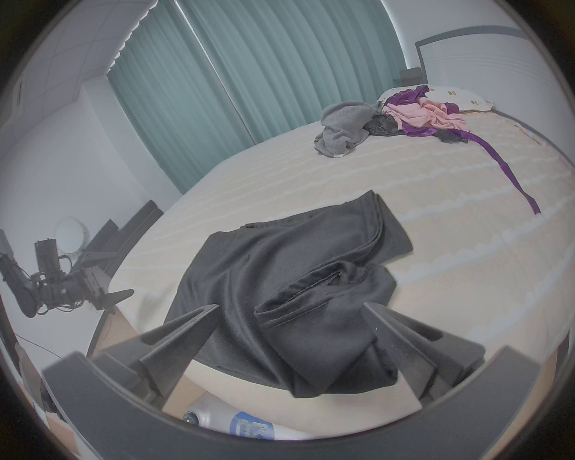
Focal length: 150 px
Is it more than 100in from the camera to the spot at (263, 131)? No
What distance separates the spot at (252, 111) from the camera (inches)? Approximately 51.9in.
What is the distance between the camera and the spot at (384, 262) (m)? Its depth is about 0.142m.
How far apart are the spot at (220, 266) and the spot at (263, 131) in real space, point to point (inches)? Somewhere around 66.1in.
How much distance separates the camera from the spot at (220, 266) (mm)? 203mm.
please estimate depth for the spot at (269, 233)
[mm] The camera is 224mm from the spot at (269, 233).
